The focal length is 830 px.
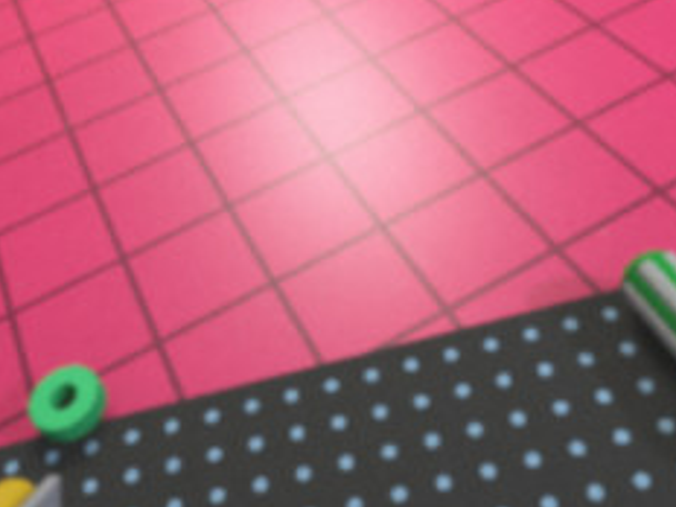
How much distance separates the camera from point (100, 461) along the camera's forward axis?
0.873 ft

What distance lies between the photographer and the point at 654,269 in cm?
24.8

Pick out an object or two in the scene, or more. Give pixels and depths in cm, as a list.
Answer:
- gear [62, 391]: 27.9 cm

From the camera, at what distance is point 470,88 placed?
345 mm

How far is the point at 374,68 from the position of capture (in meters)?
0.365

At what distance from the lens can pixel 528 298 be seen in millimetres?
277
